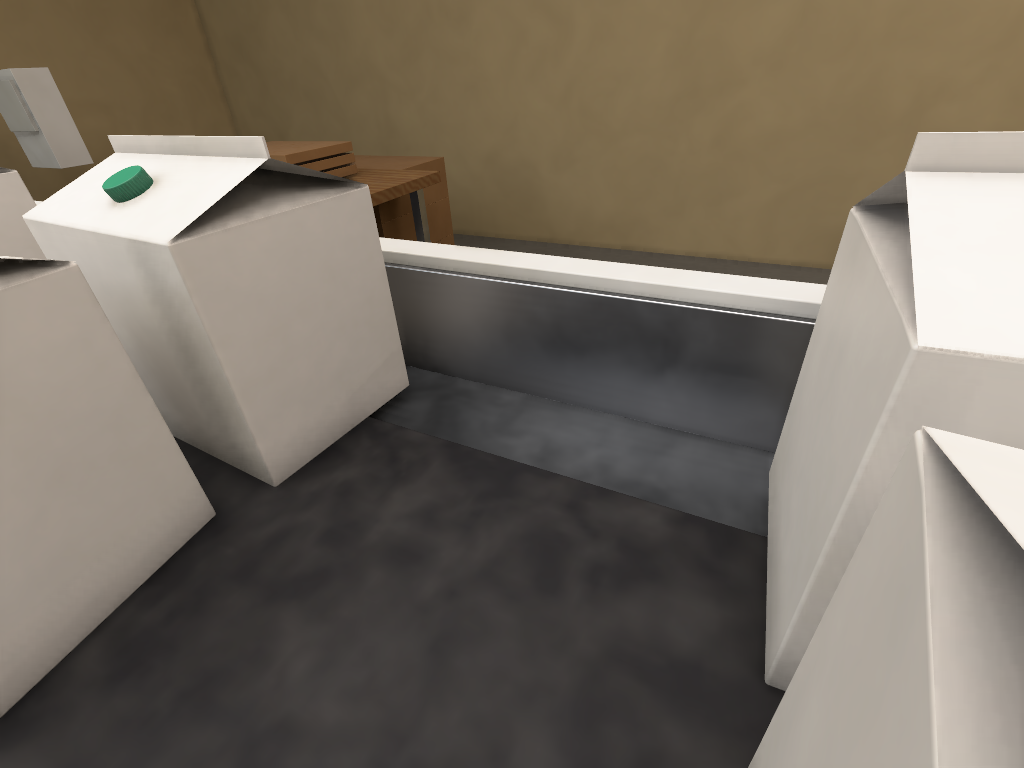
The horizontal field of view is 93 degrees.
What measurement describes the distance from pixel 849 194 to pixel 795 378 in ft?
10.167

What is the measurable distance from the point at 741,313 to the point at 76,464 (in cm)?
46.9

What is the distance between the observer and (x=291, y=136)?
14.436ft

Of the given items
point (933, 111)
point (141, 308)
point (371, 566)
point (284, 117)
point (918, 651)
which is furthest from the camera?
point (284, 117)

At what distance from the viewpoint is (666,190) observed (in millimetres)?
3202

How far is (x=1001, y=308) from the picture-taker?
0.154m

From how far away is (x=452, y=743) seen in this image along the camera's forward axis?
25.3 cm

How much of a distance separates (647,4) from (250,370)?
3.331 meters

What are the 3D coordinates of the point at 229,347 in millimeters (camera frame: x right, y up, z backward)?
(-205, 26, -355)

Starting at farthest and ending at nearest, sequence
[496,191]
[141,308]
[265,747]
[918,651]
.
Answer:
[496,191] > [141,308] > [265,747] > [918,651]

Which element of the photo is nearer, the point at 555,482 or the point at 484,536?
the point at 484,536

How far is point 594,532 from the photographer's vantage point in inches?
14.21

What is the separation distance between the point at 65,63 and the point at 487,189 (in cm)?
312.0

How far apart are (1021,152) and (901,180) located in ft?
0.125

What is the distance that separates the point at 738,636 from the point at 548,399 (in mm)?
292

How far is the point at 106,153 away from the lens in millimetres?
3823

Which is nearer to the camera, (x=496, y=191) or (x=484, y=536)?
(x=484, y=536)

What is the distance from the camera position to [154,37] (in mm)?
3945

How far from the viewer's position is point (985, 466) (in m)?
0.094

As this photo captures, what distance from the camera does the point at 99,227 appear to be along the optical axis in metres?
0.348

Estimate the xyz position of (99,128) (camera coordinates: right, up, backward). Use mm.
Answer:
(-3158, 1956, -3753)

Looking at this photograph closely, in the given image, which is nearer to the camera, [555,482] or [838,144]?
[555,482]

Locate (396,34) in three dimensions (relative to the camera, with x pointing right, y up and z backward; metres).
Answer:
(-0.823, 2.491, -3.494)
